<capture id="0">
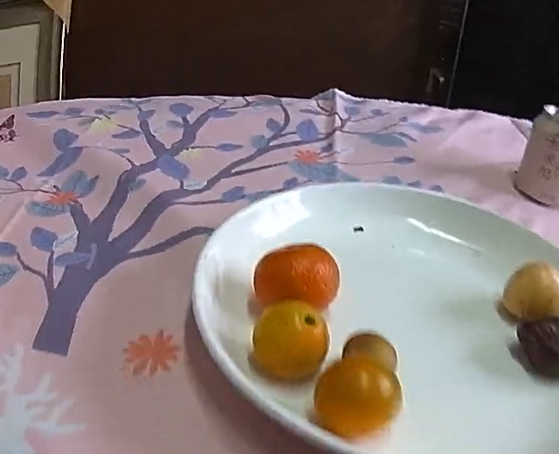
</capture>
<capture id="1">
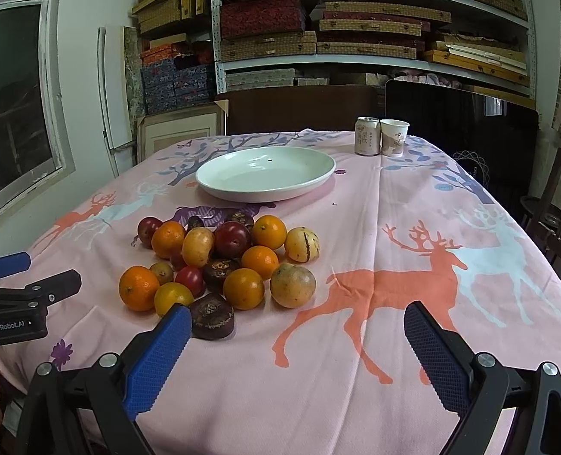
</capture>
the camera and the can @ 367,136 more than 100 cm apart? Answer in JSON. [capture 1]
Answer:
{"result": false}
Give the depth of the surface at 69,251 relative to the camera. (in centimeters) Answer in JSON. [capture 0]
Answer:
{"result_cm": 35.5}
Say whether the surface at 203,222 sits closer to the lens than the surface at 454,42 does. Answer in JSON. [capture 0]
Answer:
{"result": true}
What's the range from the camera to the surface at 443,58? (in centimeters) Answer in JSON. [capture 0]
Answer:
{"result_cm": 117.6}
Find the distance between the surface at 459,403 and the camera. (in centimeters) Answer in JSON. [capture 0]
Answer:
{"result_cm": 25.0}
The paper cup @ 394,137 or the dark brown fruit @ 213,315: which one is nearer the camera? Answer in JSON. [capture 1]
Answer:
{"result": "dark brown fruit"}
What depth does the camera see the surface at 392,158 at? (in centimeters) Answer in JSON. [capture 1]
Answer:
{"result_cm": 56.3}
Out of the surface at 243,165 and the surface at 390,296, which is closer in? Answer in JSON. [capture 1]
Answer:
{"result": "surface at 390,296"}
